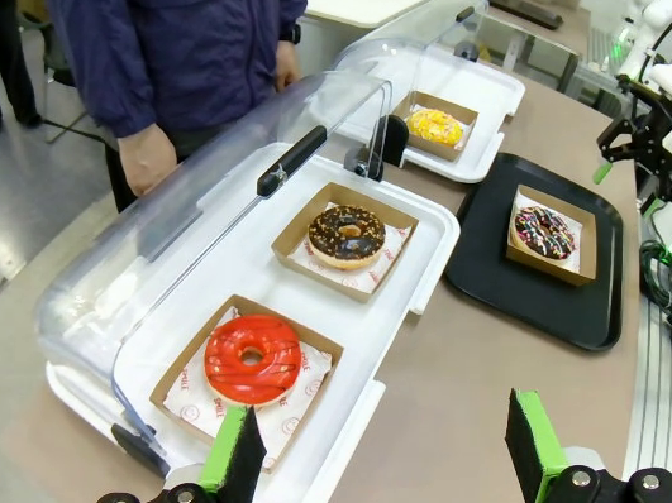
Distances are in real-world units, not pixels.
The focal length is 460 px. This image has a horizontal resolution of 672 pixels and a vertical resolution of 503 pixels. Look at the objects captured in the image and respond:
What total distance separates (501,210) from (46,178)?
194.2cm

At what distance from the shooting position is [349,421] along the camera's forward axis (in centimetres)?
40.0

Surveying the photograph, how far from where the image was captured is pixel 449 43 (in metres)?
0.933

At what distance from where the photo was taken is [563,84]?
5.194ft

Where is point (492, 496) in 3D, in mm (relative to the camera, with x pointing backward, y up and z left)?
(-377, -234, -149)

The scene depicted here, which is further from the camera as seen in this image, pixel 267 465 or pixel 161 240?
pixel 267 465

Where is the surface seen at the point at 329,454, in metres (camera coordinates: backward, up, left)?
(-0.379, -0.179, 0.007)

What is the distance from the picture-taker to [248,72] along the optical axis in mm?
704

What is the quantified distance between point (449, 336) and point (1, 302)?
5.403 ft

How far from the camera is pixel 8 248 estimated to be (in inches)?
59.37

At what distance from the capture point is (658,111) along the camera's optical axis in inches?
17.76

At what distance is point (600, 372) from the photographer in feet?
1.577

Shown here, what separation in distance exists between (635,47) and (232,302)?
1.831 m

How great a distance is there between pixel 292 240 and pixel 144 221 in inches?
9.25

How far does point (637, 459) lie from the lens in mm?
545

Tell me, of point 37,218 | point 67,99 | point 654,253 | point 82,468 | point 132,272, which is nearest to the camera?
point 132,272

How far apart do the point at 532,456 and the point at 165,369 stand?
40.2 centimetres

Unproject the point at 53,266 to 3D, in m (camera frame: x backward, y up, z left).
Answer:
(-1.488, -0.043, 1.052)

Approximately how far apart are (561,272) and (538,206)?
110 millimetres

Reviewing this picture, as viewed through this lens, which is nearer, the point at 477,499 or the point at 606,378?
the point at 477,499

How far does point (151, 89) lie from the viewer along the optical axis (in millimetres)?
592

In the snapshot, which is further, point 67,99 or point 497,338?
point 67,99

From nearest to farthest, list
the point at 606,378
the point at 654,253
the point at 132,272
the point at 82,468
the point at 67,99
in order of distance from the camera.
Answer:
the point at 132,272 < the point at 82,468 < the point at 606,378 < the point at 654,253 < the point at 67,99
